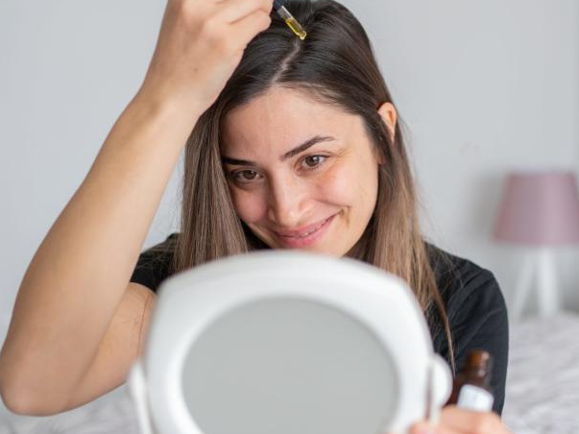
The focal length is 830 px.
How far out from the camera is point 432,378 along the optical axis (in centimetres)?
43

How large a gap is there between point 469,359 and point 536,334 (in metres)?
1.86

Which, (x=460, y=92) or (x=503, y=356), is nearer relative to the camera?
(x=503, y=356)

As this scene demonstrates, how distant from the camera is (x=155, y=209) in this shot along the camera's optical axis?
64 centimetres

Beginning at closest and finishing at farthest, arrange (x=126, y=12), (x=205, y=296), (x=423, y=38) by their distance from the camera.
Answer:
(x=205, y=296), (x=126, y=12), (x=423, y=38)

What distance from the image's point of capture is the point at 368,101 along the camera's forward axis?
112cm

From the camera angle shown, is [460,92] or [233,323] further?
[460,92]

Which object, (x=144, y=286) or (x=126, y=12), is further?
(x=126, y=12)

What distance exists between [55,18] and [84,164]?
0.35m

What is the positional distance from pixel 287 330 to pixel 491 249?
2.45 m

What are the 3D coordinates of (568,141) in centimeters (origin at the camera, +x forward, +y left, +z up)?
(288, -99, 27)

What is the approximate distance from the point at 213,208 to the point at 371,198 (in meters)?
0.21

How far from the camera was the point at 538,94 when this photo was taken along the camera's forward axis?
9.04ft

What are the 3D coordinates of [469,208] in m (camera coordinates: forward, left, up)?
(2.70, -0.59, 0.03)

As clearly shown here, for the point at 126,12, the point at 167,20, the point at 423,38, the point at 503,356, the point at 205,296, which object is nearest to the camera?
the point at 205,296

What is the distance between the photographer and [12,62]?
75.3 inches

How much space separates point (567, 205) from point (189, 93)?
214cm

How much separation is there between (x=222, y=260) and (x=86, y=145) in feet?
5.53

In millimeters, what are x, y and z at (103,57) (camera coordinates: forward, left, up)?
(2027, 450, 387)

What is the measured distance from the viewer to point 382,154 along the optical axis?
1.14m

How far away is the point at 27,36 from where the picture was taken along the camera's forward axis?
6.30ft

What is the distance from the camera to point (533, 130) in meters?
2.77

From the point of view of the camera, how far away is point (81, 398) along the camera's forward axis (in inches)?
28.2
